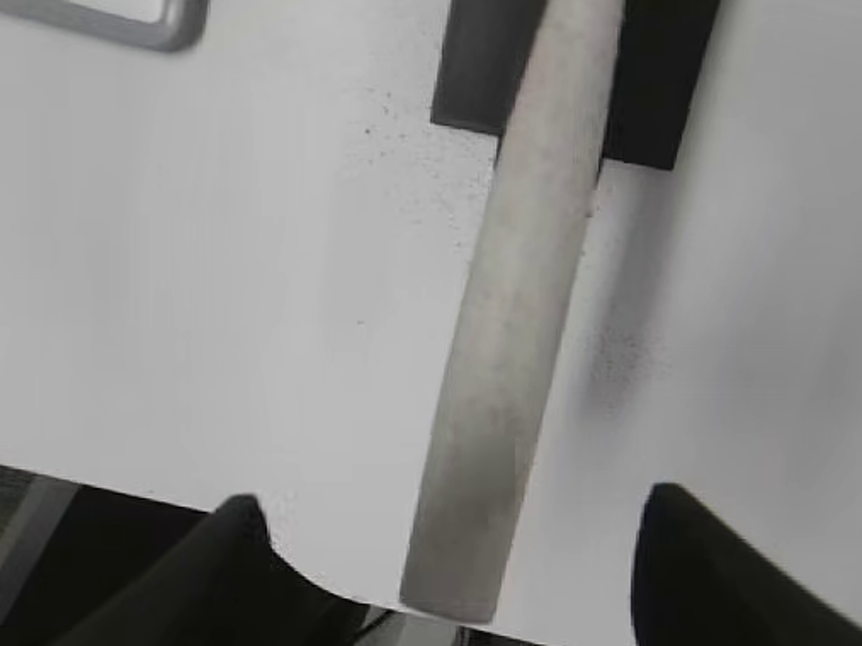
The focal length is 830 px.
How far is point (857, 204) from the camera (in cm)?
26.5
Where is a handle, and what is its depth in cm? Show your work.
Location: (504, 352)
Opposite edges: (464, 292), (565, 316)
Span in pixels = √((565 - 464)² + (316 - 292)²) = 104 px
Real span ≈ 1.8 cm
Distance = focal length · real span / span in pixels = 830 · 1.8 / 104 = 14.4 cm
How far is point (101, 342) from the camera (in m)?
0.31
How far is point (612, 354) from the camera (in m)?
0.29
